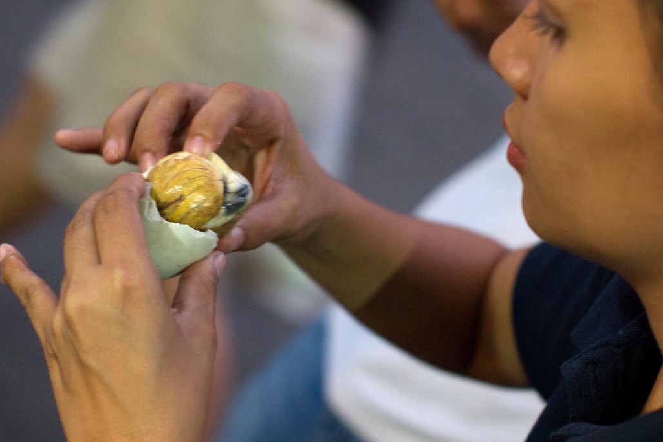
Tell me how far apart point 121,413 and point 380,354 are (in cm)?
55

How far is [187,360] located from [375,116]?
7.42 feet

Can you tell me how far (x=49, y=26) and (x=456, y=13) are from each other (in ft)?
6.24

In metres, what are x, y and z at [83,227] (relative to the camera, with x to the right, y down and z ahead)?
(-0.18, 0.00, 0.68)

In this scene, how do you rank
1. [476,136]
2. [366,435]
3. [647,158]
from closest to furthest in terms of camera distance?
[647,158], [366,435], [476,136]

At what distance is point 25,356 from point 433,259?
132 cm

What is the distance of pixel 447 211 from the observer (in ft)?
4.11

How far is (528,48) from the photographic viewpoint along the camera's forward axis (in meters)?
0.69

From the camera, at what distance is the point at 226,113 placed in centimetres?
80

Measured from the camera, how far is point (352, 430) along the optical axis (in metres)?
1.15

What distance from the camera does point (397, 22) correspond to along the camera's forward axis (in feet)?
10.5

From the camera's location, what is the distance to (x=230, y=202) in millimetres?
790

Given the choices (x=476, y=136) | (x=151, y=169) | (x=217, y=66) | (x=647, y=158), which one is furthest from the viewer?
(x=476, y=136)

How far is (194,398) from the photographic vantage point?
0.66 m

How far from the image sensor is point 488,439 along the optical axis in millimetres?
1053

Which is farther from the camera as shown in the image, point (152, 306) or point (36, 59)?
point (36, 59)

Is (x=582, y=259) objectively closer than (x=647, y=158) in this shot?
No

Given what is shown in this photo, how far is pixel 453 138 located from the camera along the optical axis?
286 centimetres

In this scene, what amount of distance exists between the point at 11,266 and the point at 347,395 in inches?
21.1

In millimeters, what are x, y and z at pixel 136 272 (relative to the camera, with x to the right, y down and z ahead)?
(-131, 34, 642)

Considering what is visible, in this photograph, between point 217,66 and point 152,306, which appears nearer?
point 152,306

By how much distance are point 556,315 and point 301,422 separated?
48 cm

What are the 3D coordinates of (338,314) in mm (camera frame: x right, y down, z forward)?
(9, 123, 1244)
